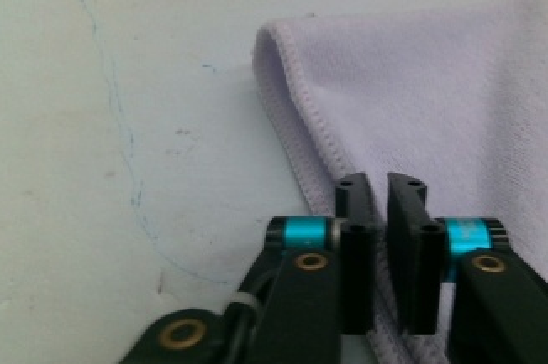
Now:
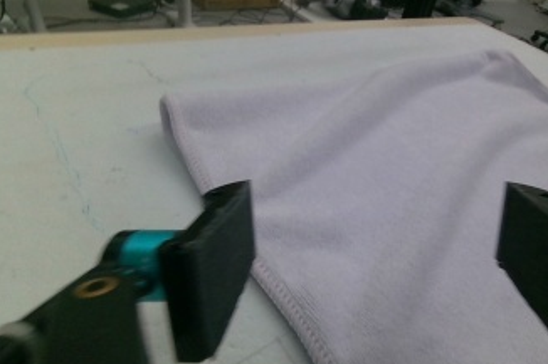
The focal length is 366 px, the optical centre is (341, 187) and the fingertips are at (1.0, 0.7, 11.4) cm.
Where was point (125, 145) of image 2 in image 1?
[198, 91]
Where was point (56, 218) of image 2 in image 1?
[96, 210]
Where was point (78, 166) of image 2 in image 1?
[133, 123]
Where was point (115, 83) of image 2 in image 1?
out of view
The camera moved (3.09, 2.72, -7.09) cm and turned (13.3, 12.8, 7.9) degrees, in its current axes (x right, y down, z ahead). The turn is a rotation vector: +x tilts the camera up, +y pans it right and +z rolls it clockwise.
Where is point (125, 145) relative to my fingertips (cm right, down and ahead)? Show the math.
Same point in image 1: (198, 91)
Lens distortion: small
With the camera's turn undone = (198, 91) rotated by (-13.3, -12.8, -7.9) degrees = (91, 200)
Parallax in y = 200 − 145 = 55 px
Pixels from centre = 200 − 187 = 13 px
Depth = (focal length × move down − pixels from centre × move ahead) ÷ parallax = (366 × 2.72 − 13 × (-7.09)) ÷ 55 = (995.52 − (-92.17)) ÷ 55 = 1087.69 ÷ 55 = 19.8 cm
Right of the camera = (x − centre x) × depth ÷ focal length = (125 − 341) × 19.8 ÷ 366 = -11.7 cm
Down from the camera = (y − centre y) × depth ÷ focal length = (145 − 187) × 19.8 ÷ 366 = -2.3 cm
From the fingertips = (right, down, depth) − fingertips = (-11.7, -2.3, 19.8) − (1.0, 0.7, 11.4) = (-12.7, -3.0, 8.4) cm
Between the fingers? no
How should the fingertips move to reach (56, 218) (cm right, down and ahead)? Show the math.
Same point in image 1: (96, 210)
Lens distortion: small
With the camera's turn undone = (96, 210) rotated by (-13.3, -12.8, -7.9) degrees = (-54, 364)
Parallax in y = 364 − 218 = 146 px
Pixels from centre = 364 − 187 = 177 px
Depth = (focal length × move down − pixels from centre × move ahead) ÷ parallax = (366 × 2.72 − 177 × (-7.09)) ÷ 146 = (995.52 − (-1254.93)) ÷ 146 = 2250.45 ÷ 146 = 15.4 cm
Right of the camera = (x − centre x) × depth ÷ focal length = (56 − 341) × 15.4 ÷ 366 = -12.0 cm
Down from the camera = (y − centre y) × depth ÷ focal length = (218 − 187) × 15.4 ÷ 366 = 1.3 cm
From the fingertips = (right, down, depth) − fingertips = (-12.0, 1.3, 15.4) − (1.0, 0.7, 11.4) = (-13.0, 0.6, 4.0) cm
Between the fingers? no
